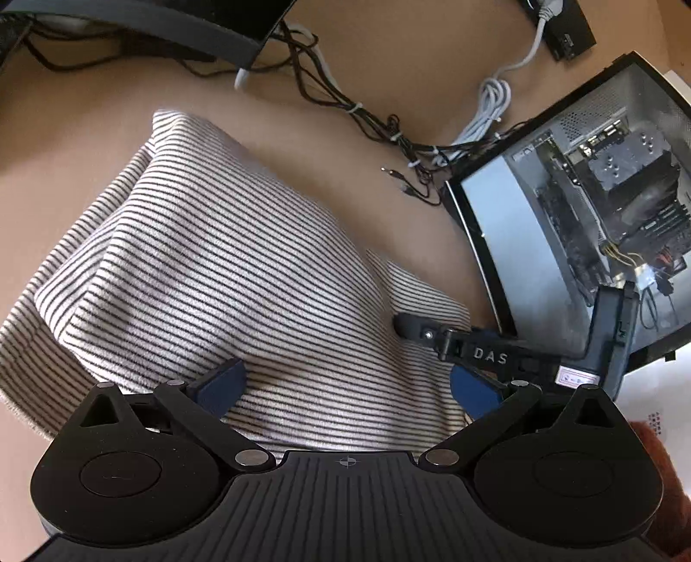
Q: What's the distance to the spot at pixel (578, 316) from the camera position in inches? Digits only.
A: 12.1
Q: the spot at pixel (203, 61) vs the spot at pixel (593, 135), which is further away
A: spot at pixel (593, 135)
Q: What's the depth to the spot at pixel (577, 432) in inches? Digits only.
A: 2.3
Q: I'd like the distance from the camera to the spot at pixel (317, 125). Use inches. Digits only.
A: 13.5
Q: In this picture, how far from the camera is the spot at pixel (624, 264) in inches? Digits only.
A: 10.7
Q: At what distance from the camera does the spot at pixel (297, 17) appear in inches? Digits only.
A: 10.5
